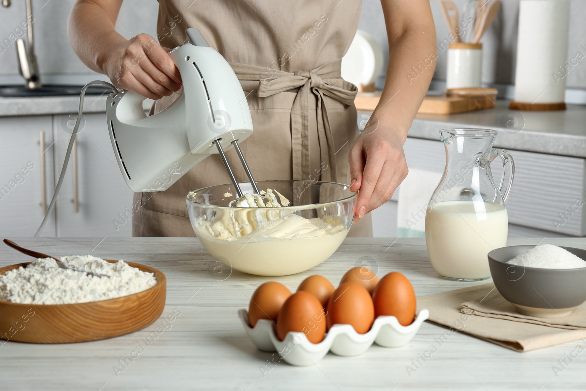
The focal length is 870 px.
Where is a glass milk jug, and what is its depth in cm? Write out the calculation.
Position in the image: (467, 206)
Endpoints: (458, 280), (478, 129)
Size in pixels = √((478 - 458)² + (280 - 129)²) = 152 px
Actual size ≈ 17.5 cm
Distance from the camera = focal length × actual size / size in pixels = 870 × 17.5 / 152 = 100.2 cm
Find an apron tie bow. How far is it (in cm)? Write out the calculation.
Position in the image: (301, 108)
Endpoints: (287, 72), (338, 180)
Size in pixels = √((338 - 287)² + (180 - 72)²) = 119 px
Actual size ≈ 17.7 cm
Distance from the camera = focal length × actual size / size in pixels = 870 × 17.7 / 119 = 129.4 cm
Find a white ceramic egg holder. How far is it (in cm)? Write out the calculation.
Position in the image: (331, 340)
Endpoints: (253, 342), (417, 330)
Size in pixels = √((417 - 253)² + (342 - 330)²) = 164 px
Actual size ≈ 15.0 cm
Distance from the camera = focal length × actual size / size in pixels = 870 × 15.0 / 164 = 79.6 cm
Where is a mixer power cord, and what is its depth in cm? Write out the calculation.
Position in the image: (70, 148)
Endpoints: (37, 235), (98, 80)
Size in pixels = √((98 - 37)² + (235 - 80)²) = 167 px
Actual size ≈ 23.6 cm
Distance from the camera = focal length × actual size / size in pixels = 870 × 23.6 / 167 = 122.9 cm
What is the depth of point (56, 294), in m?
0.82
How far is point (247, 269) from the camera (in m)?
1.00
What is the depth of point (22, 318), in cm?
81.2
